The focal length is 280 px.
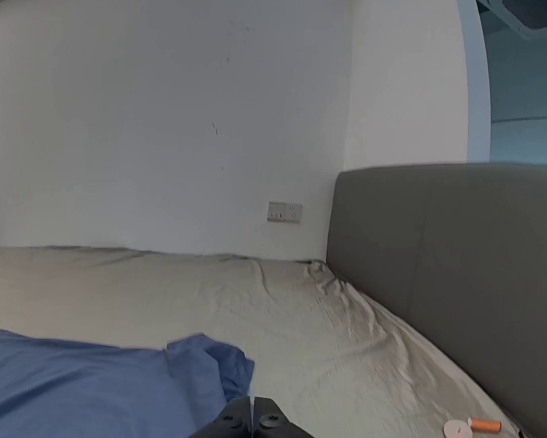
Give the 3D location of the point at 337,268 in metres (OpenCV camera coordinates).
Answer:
(0.300, 0.223, 1.264)

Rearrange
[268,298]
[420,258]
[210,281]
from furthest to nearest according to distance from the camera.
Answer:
1. [210,281]
2. [268,298]
3. [420,258]

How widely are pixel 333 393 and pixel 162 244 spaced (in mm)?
1141

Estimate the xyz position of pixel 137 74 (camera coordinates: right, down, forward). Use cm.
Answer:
(-67.0, -77.9, 121.6)

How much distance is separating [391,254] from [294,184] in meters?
0.690

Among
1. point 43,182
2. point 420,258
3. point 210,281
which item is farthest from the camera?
point 43,182

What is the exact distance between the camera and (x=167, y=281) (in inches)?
36.04

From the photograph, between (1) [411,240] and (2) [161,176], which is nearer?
(1) [411,240]

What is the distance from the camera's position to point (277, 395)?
1.340 feet

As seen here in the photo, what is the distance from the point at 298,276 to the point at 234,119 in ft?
2.685

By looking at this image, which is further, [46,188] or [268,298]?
[46,188]

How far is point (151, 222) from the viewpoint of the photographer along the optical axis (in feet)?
4.274

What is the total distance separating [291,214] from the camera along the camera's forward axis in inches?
56.31

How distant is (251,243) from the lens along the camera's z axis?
1.408m

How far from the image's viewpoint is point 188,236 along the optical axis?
4.413 feet

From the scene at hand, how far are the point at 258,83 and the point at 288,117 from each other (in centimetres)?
23.4

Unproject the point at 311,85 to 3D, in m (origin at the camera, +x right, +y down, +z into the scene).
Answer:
(0.203, -0.718, 1.386)

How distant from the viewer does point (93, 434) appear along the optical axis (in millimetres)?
245

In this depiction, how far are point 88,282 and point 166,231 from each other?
546 millimetres

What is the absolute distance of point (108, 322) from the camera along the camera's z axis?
568 millimetres

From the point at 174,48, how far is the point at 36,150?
2.989ft

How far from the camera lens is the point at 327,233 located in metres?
1.468

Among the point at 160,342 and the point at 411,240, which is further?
the point at 411,240
